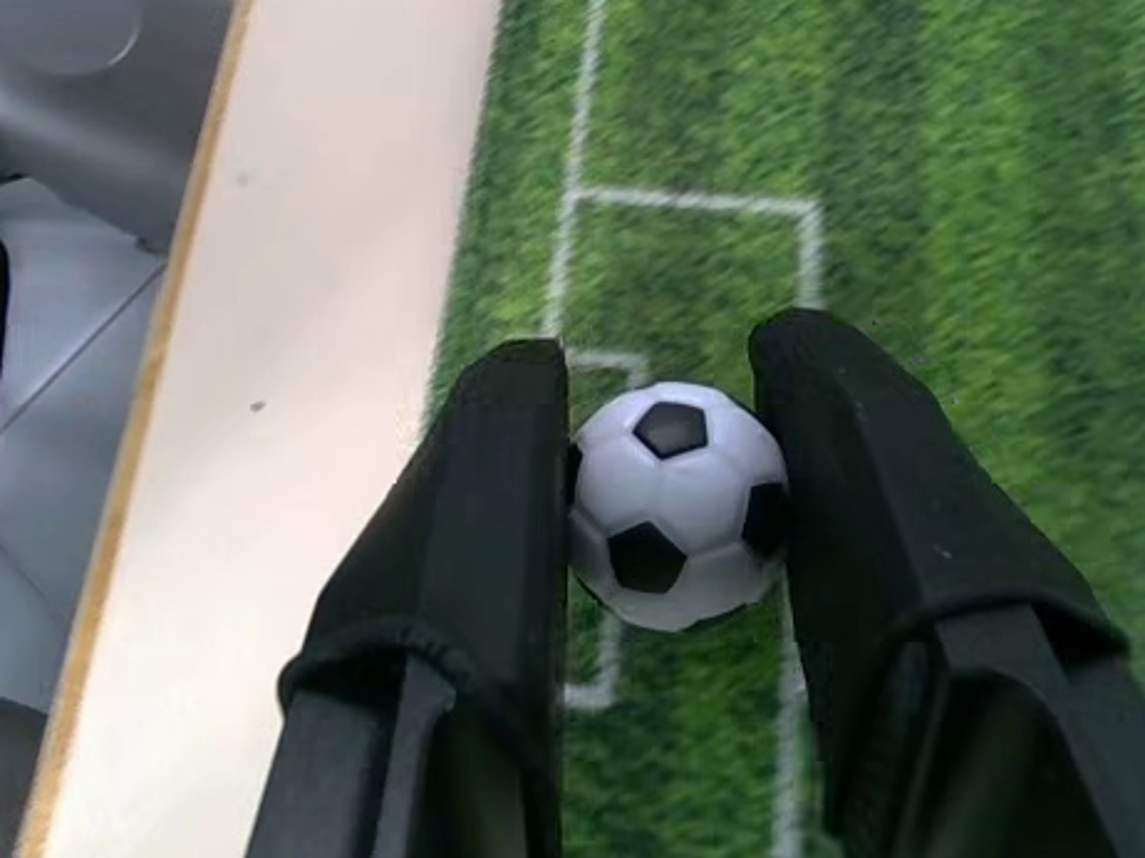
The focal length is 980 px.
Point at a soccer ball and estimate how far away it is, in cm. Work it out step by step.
Location: (675, 499)
Endpoints: (679, 383), (679, 631)
Apparent span = 631 − 383 = 248 px
Physical span ≈ 2.1 cm
Depth = focal length × physical span / apparent span = 980 × 2.1 / 248 = 8.3 cm
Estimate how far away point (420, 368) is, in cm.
11.7
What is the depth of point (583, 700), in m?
0.098
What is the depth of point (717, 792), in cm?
9.4
